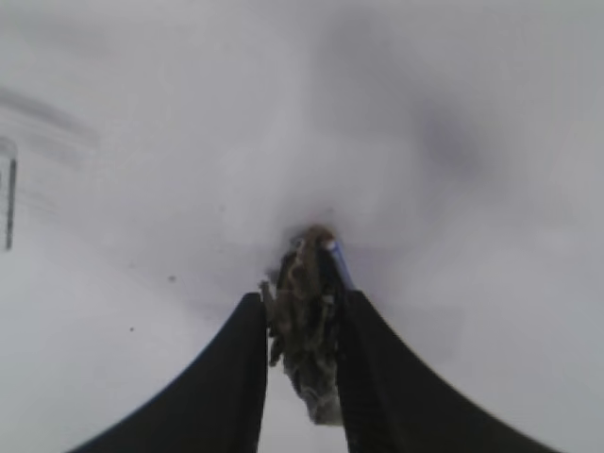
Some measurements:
Is the camera more than 8 cm away from point <273, 303>?
Yes
How much depth separates point <318, 136> from point <109, 267>?
2.1 cm, approximately.
is the camera less than 20 cm away from point <25, 333>
Yes
From the camera, how far is point <89, 157>?
11.7 cm.
What's the range from the camera to point <472, 150>?
11.1 cm, roughly.
How far does point <95, 98> lie from the point of view of this shot?
I'd estimate 11.0 cm.
